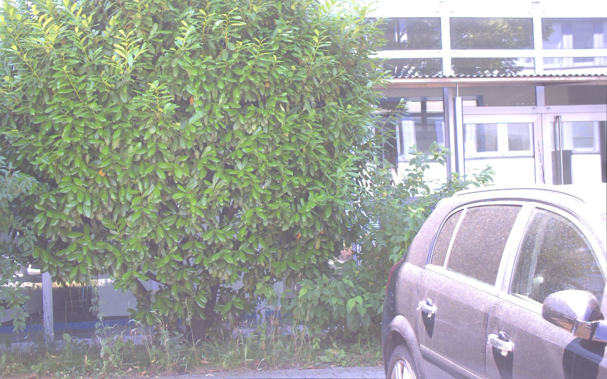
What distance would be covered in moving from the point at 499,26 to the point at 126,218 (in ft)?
23.0

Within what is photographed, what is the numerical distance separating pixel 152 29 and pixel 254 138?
3.71ft

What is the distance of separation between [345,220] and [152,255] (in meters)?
1.55

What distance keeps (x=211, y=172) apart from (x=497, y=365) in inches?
159

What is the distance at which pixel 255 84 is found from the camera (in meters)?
8.17

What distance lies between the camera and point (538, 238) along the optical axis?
4636mm

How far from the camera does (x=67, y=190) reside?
8.15 m

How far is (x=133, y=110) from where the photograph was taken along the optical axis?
803cm

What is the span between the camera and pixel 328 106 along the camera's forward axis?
30.0ft

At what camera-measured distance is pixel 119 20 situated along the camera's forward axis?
8.57 metres

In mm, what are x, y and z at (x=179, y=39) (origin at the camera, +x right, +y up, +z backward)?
(-931, 1106, -8255)

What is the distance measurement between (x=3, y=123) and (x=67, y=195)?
2.95 feet

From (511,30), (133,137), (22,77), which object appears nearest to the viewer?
(133,137)

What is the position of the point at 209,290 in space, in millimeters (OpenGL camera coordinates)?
(-743, -841, -8784)

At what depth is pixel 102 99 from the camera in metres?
8.07

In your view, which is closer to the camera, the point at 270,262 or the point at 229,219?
the point at 270,262

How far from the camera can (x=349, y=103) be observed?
9.27 metres

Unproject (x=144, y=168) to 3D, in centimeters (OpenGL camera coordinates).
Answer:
(-118, 13, -811)

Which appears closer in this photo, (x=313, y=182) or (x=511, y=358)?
(x=511, y=358)

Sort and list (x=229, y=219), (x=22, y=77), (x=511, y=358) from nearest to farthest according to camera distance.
(x=511, y=358) → (x=22, y=77) → (x=229, y=219)

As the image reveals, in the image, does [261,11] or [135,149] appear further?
[261,11]

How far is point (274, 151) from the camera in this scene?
27.6 feet

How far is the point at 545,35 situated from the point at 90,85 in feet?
22.8
